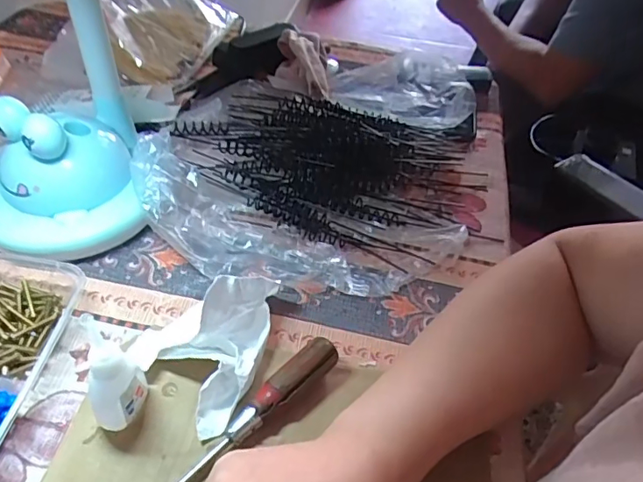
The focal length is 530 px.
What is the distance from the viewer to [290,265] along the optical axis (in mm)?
394

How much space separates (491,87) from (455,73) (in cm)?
10.9

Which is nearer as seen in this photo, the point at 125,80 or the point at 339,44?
the point at 125,80

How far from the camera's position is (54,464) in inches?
11.46

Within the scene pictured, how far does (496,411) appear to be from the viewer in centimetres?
29.6

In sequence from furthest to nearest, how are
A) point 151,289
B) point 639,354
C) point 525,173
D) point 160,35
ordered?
point 525,173 → point 160,35 → point 151,289 → point 639,354

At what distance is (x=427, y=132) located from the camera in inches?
20.68

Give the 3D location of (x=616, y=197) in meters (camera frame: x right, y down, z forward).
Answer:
(0.338, -0.050, 0.602)

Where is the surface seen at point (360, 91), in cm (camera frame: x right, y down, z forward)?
(4.1, -15.8, 55.6)

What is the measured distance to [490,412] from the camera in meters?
0.294

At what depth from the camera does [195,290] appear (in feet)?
1.253

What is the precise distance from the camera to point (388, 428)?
268 mm

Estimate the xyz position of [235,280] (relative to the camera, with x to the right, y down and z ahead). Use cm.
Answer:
(-5.2, 2.4, 31.9)

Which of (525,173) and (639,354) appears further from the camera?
(525,173)

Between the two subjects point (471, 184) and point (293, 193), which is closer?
point (293, 193)

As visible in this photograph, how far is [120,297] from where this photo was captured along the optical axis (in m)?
0.372

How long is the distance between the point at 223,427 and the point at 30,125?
236mm

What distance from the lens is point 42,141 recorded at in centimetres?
35.8

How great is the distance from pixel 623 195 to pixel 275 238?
431mm

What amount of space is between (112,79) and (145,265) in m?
0.145

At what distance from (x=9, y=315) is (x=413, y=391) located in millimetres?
263

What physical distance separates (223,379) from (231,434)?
0.117 ft

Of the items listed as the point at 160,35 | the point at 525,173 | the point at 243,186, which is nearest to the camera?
the point at 243,186
